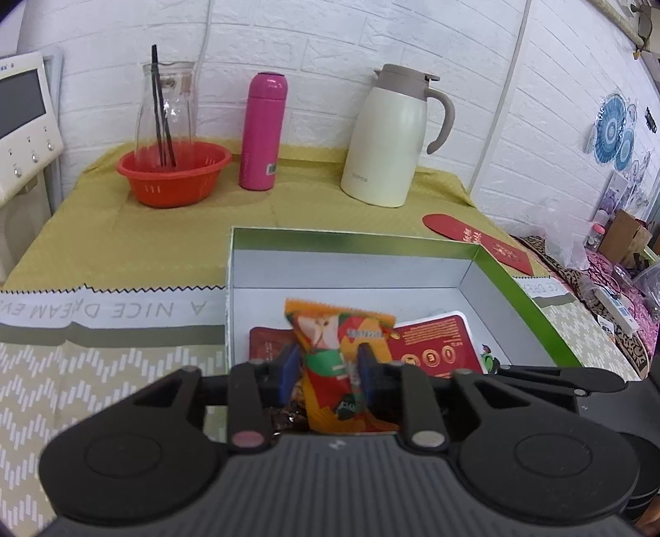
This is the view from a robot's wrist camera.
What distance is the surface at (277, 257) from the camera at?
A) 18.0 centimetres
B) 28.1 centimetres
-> B
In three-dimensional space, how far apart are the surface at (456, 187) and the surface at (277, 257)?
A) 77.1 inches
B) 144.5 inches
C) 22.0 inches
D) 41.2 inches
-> C
